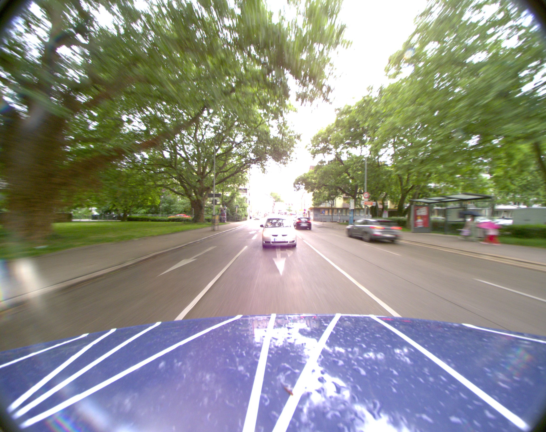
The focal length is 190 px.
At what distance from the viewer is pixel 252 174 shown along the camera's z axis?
33191 mm

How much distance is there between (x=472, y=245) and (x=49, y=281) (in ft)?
54.6

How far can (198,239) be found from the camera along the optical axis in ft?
42.0

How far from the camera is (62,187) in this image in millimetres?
7928

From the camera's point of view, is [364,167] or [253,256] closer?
[253,256]

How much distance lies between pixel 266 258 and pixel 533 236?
15.6 metres

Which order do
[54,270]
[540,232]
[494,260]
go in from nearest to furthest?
[54,270]
[494,260]
[540,232]

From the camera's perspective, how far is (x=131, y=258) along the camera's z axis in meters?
7.22

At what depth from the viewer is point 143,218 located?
3454 centimetres

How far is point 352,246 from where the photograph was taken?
34.4ft

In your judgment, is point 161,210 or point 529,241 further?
point 161,210

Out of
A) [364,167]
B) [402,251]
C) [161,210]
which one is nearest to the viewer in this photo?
[402,251]

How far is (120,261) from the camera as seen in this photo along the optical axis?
6784mm

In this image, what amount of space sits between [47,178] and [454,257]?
677 inches

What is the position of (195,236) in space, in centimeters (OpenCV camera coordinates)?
(-591, 138, 1437)

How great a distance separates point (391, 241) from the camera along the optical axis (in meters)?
9.98

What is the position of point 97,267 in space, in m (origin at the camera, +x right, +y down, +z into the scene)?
(-5.53, 1.55, 6.01)

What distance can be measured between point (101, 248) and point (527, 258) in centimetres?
1732

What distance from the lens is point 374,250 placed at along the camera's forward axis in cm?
928

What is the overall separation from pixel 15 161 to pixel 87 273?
19.3 ft

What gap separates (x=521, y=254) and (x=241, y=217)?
40.7 metres

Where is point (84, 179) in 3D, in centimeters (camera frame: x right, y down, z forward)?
(-819, -167, 831)

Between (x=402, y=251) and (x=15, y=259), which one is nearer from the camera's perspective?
(x=15, y=259)
